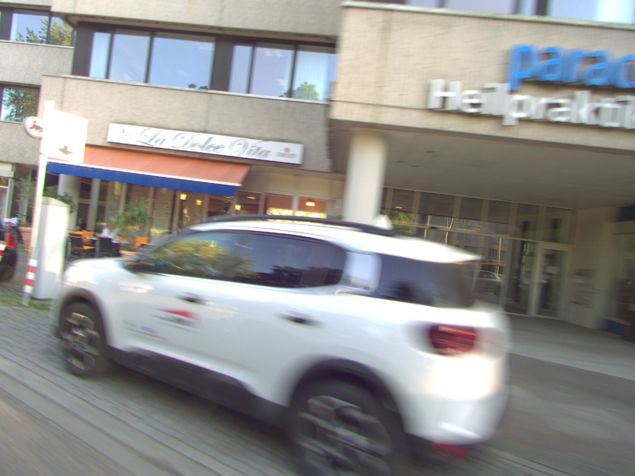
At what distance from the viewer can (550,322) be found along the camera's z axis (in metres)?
12.0

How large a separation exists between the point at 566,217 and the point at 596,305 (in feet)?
9.78

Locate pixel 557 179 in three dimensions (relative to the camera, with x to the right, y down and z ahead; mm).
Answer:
(5432, -1278, 9133)

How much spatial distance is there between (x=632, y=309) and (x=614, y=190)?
14.0 feet

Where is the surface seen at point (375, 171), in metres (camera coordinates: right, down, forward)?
(1.08, -1.20, 7.43)

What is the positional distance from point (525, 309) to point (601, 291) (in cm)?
323

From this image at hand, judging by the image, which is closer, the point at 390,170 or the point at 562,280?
the point at 390,170

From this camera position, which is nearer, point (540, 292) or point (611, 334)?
point (611, 334)

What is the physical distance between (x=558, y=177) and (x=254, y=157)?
779cm

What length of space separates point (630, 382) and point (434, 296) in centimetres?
530

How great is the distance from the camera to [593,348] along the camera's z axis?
8.28m

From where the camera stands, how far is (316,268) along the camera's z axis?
2721mm

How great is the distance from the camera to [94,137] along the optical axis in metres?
12.1

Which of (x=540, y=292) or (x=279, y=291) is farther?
(x=540, y=292)

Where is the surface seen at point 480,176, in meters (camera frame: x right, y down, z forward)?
(4.01, -1.45, 9.86)

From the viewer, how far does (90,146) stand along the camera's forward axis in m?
12.2

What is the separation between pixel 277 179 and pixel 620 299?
10807mm

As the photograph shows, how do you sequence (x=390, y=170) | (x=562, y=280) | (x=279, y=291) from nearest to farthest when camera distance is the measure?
1. (x=279, y=291)
2. (x=390, y=170)
3. (x=562, y=280)

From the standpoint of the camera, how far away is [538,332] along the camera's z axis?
9.41 meters

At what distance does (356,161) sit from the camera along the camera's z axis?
7473mm

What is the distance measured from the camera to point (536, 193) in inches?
431

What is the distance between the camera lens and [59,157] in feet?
21.4

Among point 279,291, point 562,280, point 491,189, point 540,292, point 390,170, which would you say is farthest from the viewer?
point 540,292
